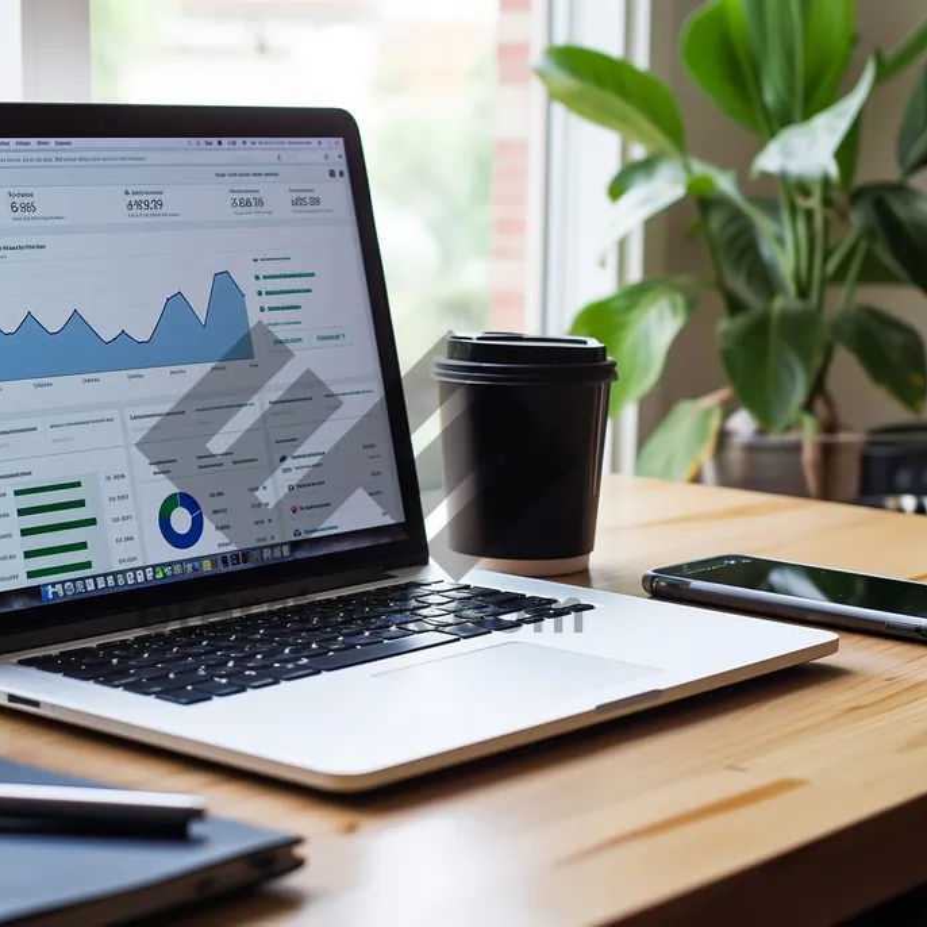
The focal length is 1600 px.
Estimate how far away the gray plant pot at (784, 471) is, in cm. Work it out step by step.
Edge pixels: (705, 465), (859, 481)
True span ≈ 20.5 cm
Apparent span = √((859 - 705)² + (481 - 465)²) = 155 px
Distance from the camera = focal length · true span / apparent span = 1600 · 20.5 / 155 = 211.6 cm
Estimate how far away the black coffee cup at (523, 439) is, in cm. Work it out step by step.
Edge pixels: (520, 333), (520, 575)
True span ≈ 16.5 cm
Apparent span = 575 - 333 = 242 px
Distance from the camera = focal length · true span / apparent span = 1600 · 16.5 / 242 = 109.1 cm
